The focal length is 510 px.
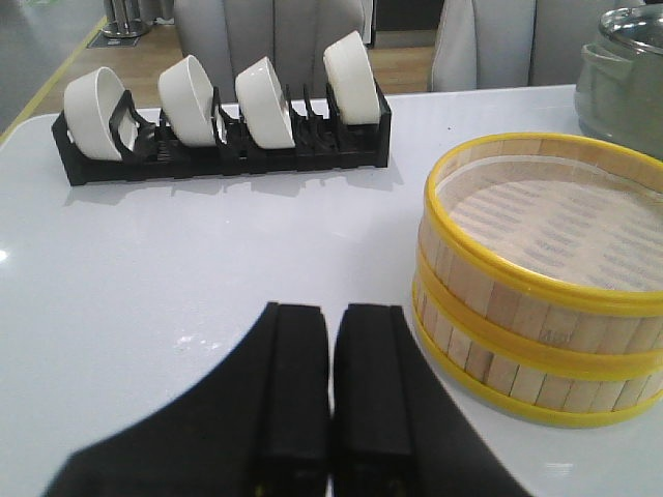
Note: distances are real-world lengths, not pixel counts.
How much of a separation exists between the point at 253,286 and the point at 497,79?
2.466 ft

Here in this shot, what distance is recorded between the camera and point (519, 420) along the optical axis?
0.376 metres

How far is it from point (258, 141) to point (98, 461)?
0.586 m

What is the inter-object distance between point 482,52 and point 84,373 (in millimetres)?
887

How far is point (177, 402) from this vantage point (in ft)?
0.252

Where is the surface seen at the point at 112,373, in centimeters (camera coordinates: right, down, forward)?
(-17.6, 11.8, 41.0)

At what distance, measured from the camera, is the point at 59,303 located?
0.471 metres

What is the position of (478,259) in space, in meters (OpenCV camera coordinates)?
(0.097, 0.022, 0.337)

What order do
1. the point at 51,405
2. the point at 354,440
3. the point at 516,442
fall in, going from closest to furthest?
1. the point at 354,440
2. the point at 516,442
3. the point at 51,405

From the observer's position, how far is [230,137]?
67.3 centimetres

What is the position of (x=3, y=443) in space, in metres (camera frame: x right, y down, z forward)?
(-0.233, 0.155, 0.361)

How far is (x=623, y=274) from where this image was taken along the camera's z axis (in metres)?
0.369

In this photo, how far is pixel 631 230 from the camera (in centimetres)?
40.9

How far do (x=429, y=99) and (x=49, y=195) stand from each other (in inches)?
22.57

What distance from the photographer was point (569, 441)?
36.3cm

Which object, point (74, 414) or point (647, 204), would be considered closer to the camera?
point (74, 414)

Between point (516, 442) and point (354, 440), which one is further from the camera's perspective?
point (516, 442)

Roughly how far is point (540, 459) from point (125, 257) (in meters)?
0.415

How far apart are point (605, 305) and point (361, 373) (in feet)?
0.870

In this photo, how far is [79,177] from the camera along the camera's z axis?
0.623m

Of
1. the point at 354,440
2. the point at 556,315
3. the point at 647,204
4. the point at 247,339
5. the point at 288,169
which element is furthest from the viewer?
the point at 288,169

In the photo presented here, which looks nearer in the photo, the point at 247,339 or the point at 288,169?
the point at 247,339

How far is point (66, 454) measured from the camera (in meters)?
0.355
